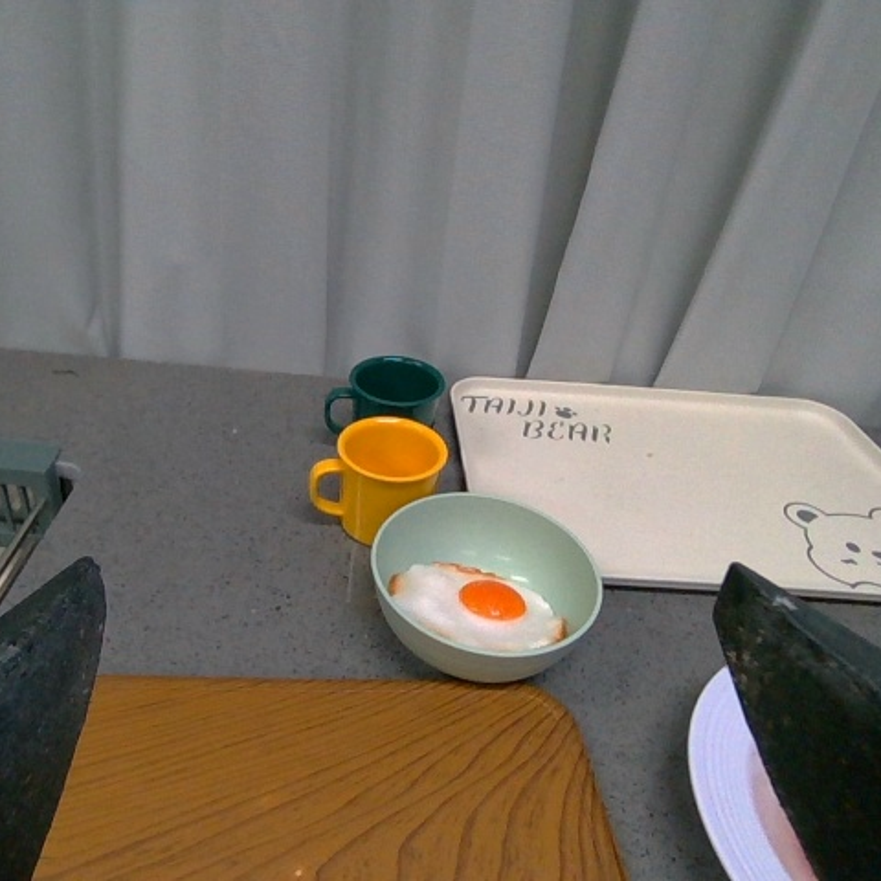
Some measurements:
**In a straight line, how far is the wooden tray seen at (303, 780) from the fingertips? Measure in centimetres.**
The fingertips are 29.6 centimeters from the wooden tray seen at (303, 780).

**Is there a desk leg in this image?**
No

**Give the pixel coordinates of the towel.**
I don't see any towel in this image.

